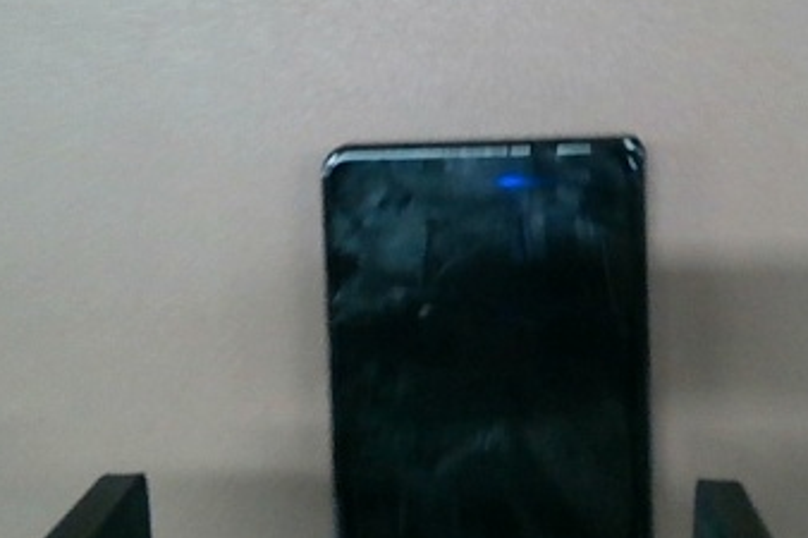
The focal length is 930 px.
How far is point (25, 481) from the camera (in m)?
0.215
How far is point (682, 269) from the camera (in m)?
0.209
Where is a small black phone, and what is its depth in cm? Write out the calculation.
Position in the image: (488, 323)
Endpoints: (333, 443), (649, 436)
Size in the image = √((649 - 333)² + (443 - 436)²) = 316 px
Actual size ≈ 6.8 cm
Depth = focal length × actual size / size in the image = 930 × 6.8 / 316 = 20.0 cm
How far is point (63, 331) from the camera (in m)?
0.213
